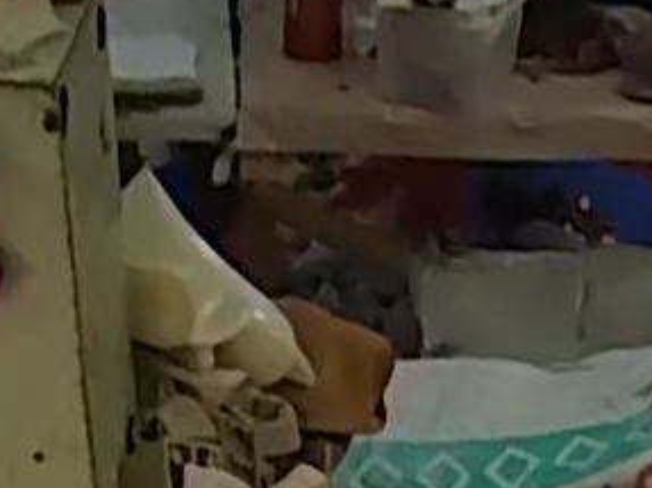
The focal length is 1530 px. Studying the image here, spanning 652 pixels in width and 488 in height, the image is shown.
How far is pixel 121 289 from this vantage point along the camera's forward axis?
0.845 meters

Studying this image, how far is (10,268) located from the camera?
0.653 metres

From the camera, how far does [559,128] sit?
1633 millimetres

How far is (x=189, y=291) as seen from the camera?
84.4 cm

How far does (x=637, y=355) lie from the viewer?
143.4 cm

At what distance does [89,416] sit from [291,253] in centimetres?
177.1

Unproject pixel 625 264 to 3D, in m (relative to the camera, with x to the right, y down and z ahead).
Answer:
(0.305, 0.021, 1.548)

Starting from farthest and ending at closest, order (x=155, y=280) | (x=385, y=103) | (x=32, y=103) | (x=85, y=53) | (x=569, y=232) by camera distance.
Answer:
(x=569, y=232) → (x=385, y=103) → (x=155, y=280) → (x=85, y=53) → (x=32, y=103)

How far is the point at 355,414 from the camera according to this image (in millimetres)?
993

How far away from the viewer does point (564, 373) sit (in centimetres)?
147.0

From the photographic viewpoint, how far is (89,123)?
761 millimetres

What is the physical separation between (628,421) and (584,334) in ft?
0.740

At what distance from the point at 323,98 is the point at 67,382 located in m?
0.935

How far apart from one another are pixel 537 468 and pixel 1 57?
78.4 cm

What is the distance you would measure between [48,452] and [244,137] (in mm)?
863

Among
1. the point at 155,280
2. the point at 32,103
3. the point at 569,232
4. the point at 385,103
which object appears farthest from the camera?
the point at 569,232

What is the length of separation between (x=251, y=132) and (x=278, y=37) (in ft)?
0.483

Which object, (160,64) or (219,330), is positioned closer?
(219,330)

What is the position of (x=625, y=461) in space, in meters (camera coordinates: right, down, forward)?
(0.255, 0.185, 1.284)

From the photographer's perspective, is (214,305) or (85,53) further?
(214,305)

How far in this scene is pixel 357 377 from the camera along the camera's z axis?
1004 mm

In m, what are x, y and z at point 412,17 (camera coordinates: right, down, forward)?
(0.084, -0.221, 1.499)
